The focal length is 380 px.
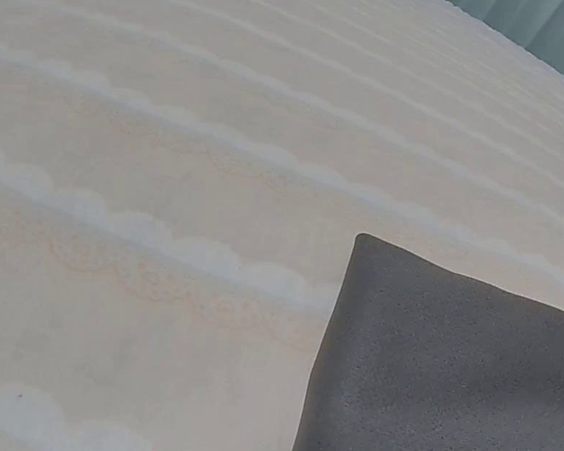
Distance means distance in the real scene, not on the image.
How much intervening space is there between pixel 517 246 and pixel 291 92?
183 millimetres

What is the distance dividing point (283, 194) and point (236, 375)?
9.2 cm

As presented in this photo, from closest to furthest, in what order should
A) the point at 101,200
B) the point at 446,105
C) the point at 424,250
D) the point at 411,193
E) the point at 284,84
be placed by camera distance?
1. the point at 101,200
2. the point at 424,250
3. the point at 411,193
4. the point at 284,84
5. the point at 446,105

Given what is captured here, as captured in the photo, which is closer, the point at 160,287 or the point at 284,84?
the point at 160,287

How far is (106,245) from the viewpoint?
5.77 inches

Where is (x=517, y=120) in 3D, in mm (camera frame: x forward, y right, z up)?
(395, 273, 140)

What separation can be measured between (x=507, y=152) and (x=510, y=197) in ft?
0.28

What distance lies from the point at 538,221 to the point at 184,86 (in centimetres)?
25.9

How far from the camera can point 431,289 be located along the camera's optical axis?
5.33 inches

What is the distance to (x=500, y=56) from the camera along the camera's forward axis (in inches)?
26.32

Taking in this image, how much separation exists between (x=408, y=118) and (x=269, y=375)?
0.24 metres

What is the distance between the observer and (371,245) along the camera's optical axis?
0.15m

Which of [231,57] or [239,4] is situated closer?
[231,57]

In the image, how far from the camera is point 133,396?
0.11 m

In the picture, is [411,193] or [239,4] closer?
[411,193]

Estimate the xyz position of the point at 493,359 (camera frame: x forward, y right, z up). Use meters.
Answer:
(0.117, 0.075, -0.049)

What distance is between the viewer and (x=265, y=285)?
148mm

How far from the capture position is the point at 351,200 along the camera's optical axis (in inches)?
7.69

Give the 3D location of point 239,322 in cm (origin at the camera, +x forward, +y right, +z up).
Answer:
(13.5, -1.6, -3.3)

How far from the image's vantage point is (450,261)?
18.1cm

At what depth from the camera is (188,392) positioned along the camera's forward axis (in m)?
0.11

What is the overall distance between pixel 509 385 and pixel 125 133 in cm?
20.5

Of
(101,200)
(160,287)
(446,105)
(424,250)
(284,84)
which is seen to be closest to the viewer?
(160,287)
